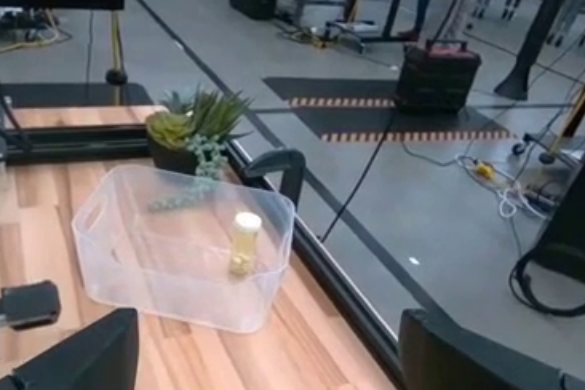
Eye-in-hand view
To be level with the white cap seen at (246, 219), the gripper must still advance 0.41 m.
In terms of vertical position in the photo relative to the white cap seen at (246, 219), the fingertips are further down.
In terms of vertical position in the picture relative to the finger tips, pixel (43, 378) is further down.
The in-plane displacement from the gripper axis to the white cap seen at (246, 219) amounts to 0.01 m right and 0.11 m down.
